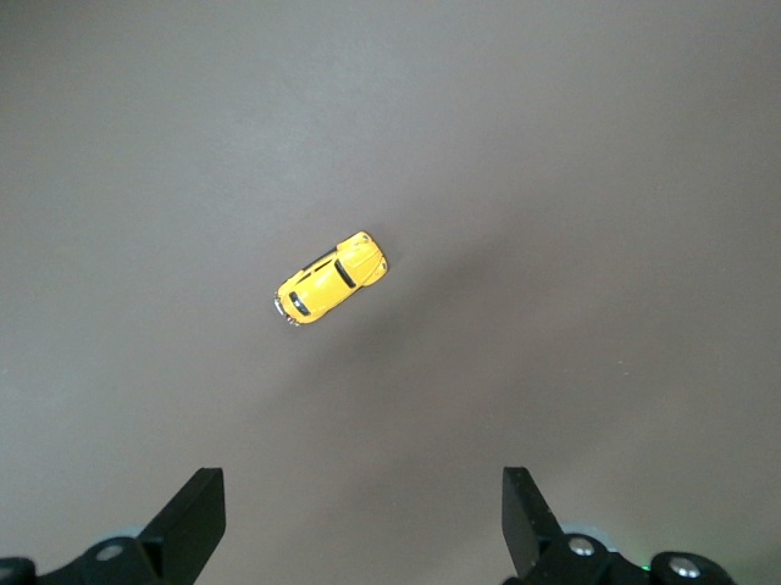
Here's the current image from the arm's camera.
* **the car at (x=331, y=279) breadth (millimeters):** 44
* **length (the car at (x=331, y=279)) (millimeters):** 113
